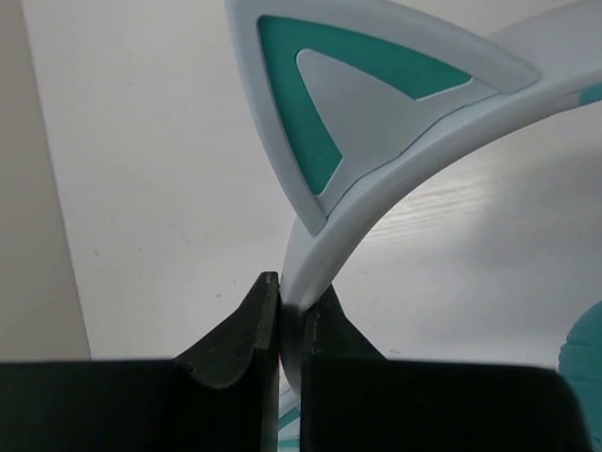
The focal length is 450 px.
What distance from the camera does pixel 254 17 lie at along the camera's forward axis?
0.075 meters

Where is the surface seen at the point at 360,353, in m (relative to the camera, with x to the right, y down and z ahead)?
(0.011, 0.023, 0.081)

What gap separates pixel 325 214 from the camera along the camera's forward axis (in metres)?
0.099

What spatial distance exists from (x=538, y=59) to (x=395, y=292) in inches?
12.79

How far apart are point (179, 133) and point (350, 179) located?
0.427 m

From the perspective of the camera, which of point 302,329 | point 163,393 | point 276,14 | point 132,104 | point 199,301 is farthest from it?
point 132,104

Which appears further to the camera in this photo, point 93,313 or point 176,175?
point 93,313

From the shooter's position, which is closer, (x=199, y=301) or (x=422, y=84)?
(x=422, y=84)

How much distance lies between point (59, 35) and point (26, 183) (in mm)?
188

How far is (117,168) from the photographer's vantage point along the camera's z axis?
1.744 ft

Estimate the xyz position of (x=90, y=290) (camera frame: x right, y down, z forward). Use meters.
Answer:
(-0.260, 0.080, 0.562)

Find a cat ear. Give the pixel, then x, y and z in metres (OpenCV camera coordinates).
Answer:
[340,104], at (0.007, -0.023, 0.084)

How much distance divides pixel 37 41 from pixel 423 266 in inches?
21.97

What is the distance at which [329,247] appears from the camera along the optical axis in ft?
0.330

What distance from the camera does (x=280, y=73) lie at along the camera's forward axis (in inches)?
3.21

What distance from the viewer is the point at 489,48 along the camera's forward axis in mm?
74

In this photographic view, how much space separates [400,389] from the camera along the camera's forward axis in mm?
32

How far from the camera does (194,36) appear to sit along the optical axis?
1.553ft
